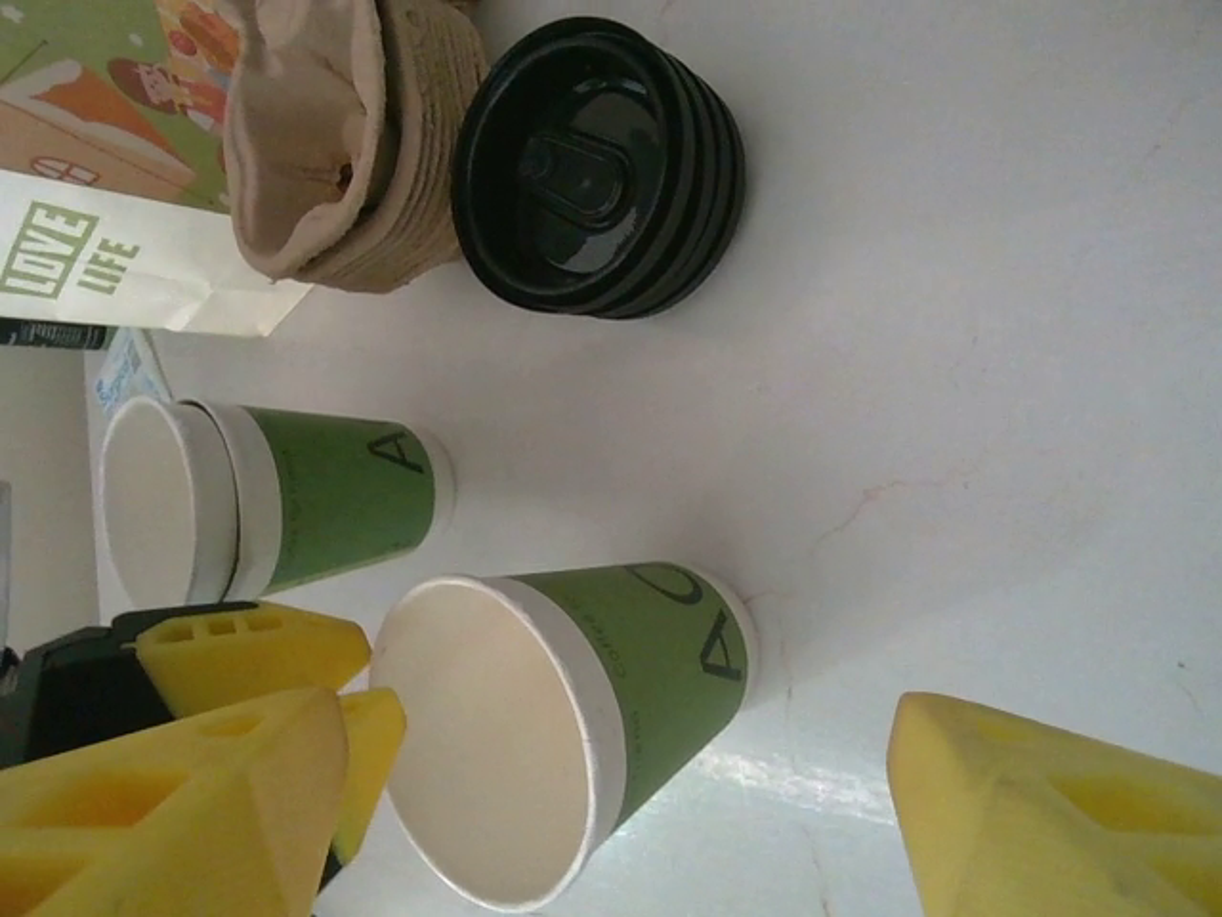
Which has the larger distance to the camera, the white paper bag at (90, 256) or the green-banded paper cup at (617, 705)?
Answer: The white paper bag.
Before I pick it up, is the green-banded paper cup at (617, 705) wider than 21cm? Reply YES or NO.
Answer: NO.
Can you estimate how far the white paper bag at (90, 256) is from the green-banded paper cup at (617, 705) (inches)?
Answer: 13.0in.
